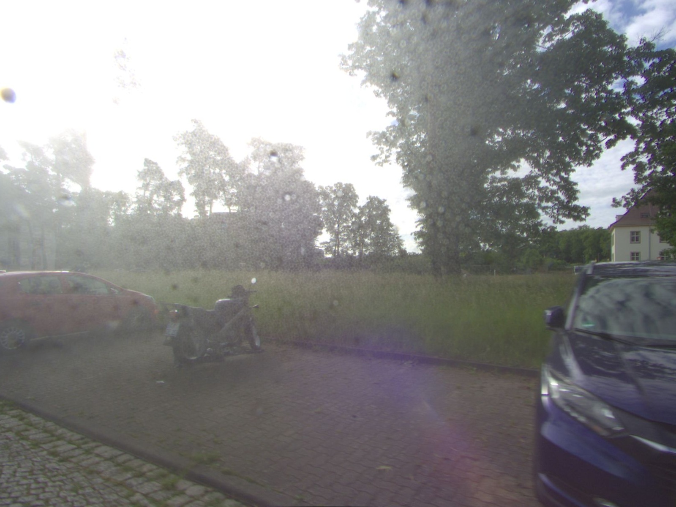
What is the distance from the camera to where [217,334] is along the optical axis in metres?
6.60

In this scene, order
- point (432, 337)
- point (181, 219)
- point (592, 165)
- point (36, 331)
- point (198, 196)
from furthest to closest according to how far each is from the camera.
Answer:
point (181, 219), point (198, 196), point (592, 165), point (36, 331), point (432, 337)

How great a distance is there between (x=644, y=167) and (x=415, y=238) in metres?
28.4

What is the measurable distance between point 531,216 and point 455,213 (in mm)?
11193

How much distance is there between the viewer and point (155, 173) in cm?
7774

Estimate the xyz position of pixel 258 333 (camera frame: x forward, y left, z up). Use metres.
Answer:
(7.58, 1.47, -1.42)

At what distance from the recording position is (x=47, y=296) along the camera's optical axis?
7886mm

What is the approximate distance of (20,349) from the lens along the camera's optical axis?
7.41 m

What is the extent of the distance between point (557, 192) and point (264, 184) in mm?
38374

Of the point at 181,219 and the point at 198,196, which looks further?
the point at 181,219

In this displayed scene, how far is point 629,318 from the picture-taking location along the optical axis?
12.9ft

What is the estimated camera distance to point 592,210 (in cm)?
2530

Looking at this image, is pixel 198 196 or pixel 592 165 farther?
pixel 198 196

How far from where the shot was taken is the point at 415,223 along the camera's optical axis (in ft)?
100

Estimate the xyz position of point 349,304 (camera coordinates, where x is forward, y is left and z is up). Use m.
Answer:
(8.35, -0.22, -0.99)

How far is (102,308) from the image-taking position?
8.75 metres

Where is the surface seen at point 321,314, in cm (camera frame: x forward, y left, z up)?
(860, 35, -122)

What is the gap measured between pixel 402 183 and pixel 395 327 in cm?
2301

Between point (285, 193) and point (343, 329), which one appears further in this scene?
point (285, 193)

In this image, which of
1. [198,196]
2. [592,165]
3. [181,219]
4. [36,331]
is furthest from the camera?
[181,219]

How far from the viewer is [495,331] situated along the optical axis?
701 cm

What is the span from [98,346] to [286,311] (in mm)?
3788

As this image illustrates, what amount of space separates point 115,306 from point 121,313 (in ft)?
0.68
